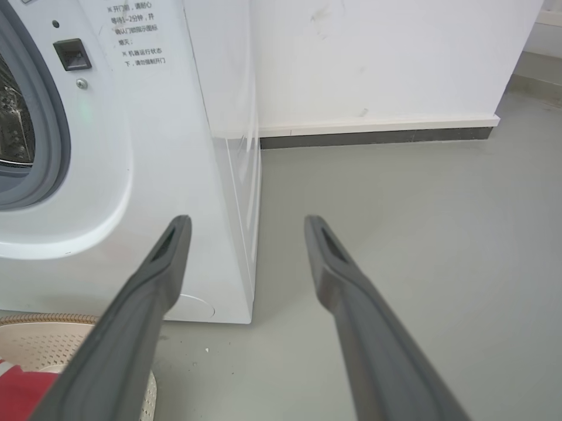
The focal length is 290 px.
Please tell me the depth of the spot at pixel x=449, y=298 as seen from the camera. Answer in a sentence. -> I'd estimate 572 millimeters.
What's the range from the camera to the spot at pixel x=295, y=125? Answer in a sentence. -> The spot at pixel x=295, y=125 sits about 872 millimeters away.
Going by depth from the camera, is the dark skirting at x=373, y=135 the nearer one relative to the spot at pixel x=12, y=314? -> no
What's the straight distance from the spot at pixel x=356, y=379 over to the spot at pixel x=449, y=298? Answer in a sentence. -> It's about 590 millimeters.
What's the depth to the spot at pixel x=356, y=379? Answer in a sentence. -> It's about 73 millimeters away.
depth check: the spot at pixel x=522, y=315 vs the spot at pixel x=188, y=180, which is farther
Answer in a sentence. -> It would be the spot at pixel x=522, y=315.
